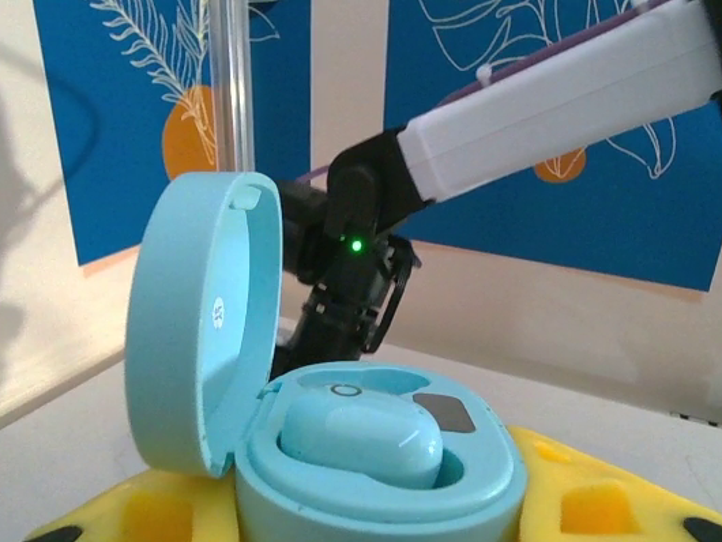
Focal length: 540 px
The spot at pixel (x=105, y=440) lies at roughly 53cm from the camera.
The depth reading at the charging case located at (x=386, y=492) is 6cm.
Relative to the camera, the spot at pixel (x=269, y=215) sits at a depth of 9cm.
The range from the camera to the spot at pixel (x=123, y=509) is 7cm.
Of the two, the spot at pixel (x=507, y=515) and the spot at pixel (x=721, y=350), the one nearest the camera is the spot at pixel (x=507, y=515).
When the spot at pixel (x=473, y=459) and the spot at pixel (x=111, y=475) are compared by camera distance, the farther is the spot at pixel (x=111, y=475).
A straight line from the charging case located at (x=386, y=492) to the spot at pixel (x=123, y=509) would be 3cm long.
